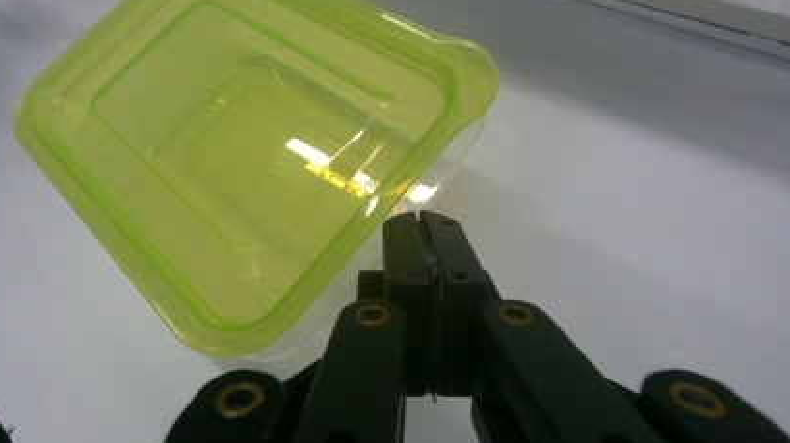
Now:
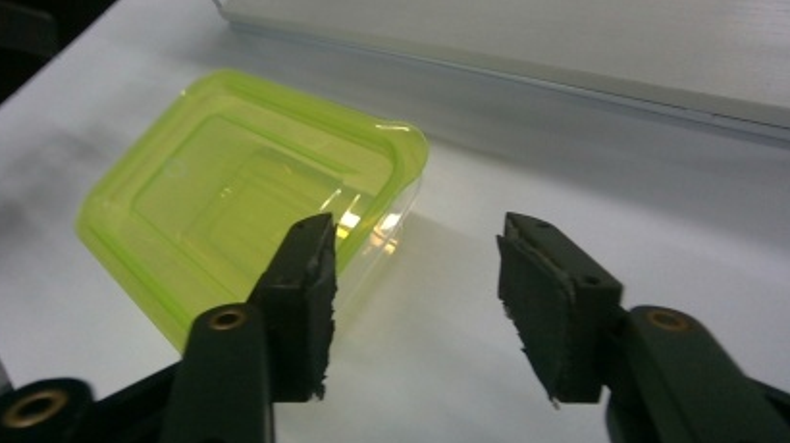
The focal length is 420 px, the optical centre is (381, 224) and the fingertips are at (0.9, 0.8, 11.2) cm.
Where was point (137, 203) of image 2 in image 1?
[98, 104]
